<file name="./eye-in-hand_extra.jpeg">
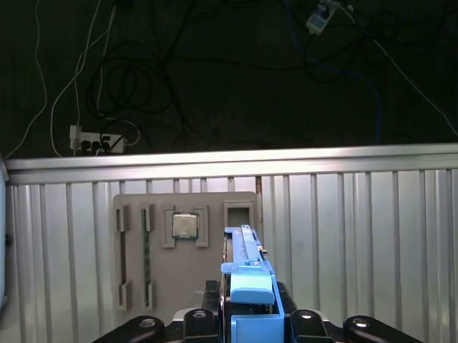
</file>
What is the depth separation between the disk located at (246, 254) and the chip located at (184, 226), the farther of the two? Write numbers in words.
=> twenty-five centimetres
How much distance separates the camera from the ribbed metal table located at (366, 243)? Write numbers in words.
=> forty-four centimetres
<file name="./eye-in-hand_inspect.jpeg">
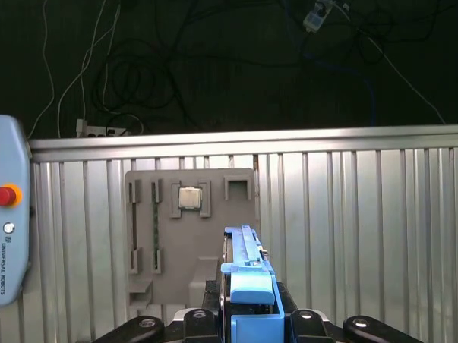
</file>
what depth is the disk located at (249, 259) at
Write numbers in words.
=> fifteen centimetres
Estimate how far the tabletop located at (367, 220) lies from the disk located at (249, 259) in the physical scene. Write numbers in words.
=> forty centimetres
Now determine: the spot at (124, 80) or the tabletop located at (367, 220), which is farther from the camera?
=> the spot at (124, 80)
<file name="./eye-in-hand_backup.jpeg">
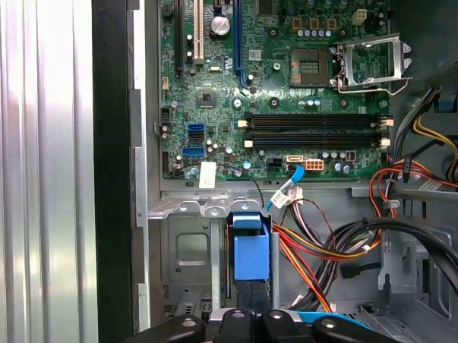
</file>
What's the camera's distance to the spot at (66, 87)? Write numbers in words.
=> thirty-three centimetres
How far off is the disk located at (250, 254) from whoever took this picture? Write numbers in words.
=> eighteen centimetres
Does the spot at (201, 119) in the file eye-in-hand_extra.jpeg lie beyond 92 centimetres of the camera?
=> yes
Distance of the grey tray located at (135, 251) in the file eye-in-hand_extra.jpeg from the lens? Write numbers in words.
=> forty-three centimetres
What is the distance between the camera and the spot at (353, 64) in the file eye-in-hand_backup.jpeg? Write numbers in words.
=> thirty-two centimetres
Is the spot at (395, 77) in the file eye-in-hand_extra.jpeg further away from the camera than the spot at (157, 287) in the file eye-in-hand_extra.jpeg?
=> yes
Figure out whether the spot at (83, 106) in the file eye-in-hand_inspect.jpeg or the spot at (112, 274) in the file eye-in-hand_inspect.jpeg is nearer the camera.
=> the spot at (112, 274) in the file eye-in-hand_inspect.jpeg
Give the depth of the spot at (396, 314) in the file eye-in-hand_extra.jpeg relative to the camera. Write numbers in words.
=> forty-three centimetres
